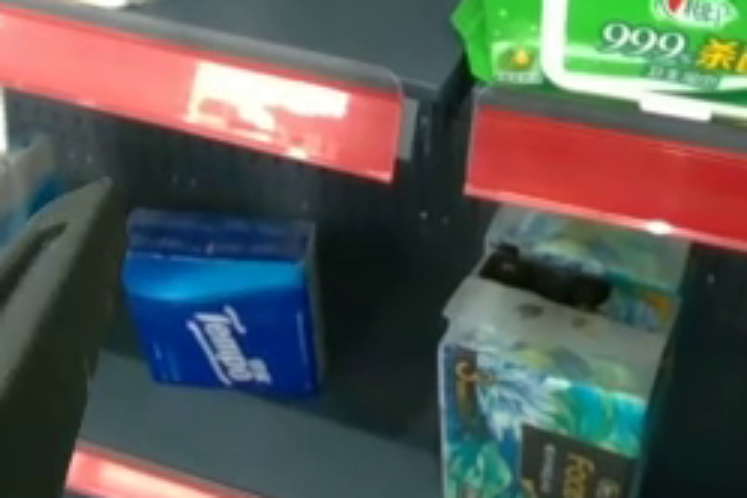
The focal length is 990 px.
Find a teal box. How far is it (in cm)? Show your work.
Position in the image: (550, 370)
Edge pixels: (442, 389), (644, 449)
Size in the image = sqrt((644 - 442)^2 + (449 - 389)^2) = 211 px
True size: about 13.0 cm
Depth = focal length * true size / size in the image = 990 * 13.0 / 211 = 61.0 cm
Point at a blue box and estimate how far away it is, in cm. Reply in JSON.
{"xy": [217, 274], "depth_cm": 72.9}
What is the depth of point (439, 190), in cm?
87.6
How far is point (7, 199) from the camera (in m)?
0.733
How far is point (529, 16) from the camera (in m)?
0.395
